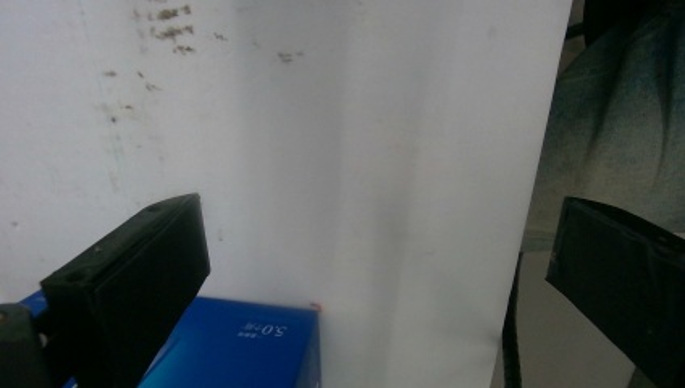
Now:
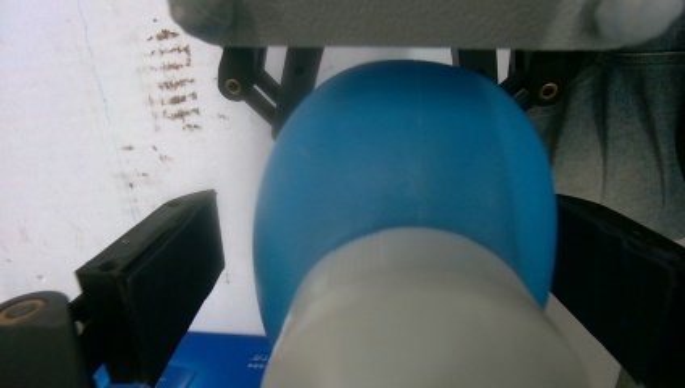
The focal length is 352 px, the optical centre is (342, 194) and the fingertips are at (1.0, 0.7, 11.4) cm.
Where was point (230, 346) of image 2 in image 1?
[218, 312]
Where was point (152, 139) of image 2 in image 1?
[138, 64]
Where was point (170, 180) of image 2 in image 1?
[158, 114]
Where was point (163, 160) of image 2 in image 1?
[151, 90]
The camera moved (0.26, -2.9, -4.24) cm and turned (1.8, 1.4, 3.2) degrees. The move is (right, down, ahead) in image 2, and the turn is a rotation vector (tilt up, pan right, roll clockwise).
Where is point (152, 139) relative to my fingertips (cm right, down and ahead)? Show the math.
Match in image 1: (138, 64)
Lens distortion: small
Corrected for the turn = (138, 64) rotated by (-1.8, -1.4, -3.2) degrees = (122, 86)
Shift in y = 86 - 139 = -53 px
Pixels from centre = 86 - 194 = -108 px
Depth = (focal length * move down - pixels from centre * move ahead) / shift = (352 * (-2.9) - (-108) * (-4.24)) / (-53) = (-1020.8 - 457.92) / (-53) = -1478.72 / (-53) = 27.9 cm
Right of the camera = (x - centre x) * depth / focal length = (152 - 342) * 27.9 / 352 = -15.1 cm
Down from the camera = (y - centre y) * depth / focal length = (139 - 194) * 27.9 / 352 = -4.4 cm
From the fingertips = (right, down, depth) - fingertips = (-15.1, -4.4, 27.9) - (1.0, 0.7, 11.4) = (-16.1, -5.1, 16.5) cm
Between the fingers? no
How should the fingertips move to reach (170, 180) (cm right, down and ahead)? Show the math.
Match in image 1: (158, 114)
Lens distortion: small
Corrected for the turn = (158, 114) rotated by (-1.8, -1.4, -3.2) degrees = (144, 135)
Shift in y = 135 - 180 = -45 px
Pixels from centre = 135 - 194 = -59 px
Depth = (focal length * move down - pixels from centre * move ahead) / shift = (352 * (-2.9) - (-59) * (-4.24)) / (-45) = (-1020.8 - 250.16) / (-45) = -1270.96 / (-45) = 28.2 cm
Right of the camera = (x - centre x) * depth / focal length = (170 - 342) * 28.2 / 352 = -13.8 cm
Down from the camera = (y - centre y) * depth / focal length = (180 - 194) * 28.2 / 352 = -1.1 cm
From the fingertips = (right, down, depth) - fingertips = (-13.8, -1.1, 28.2) - (1.0, 0.7, 11.4) = (-14.8, -1.8, 16.8) cm
Between the fingers? no
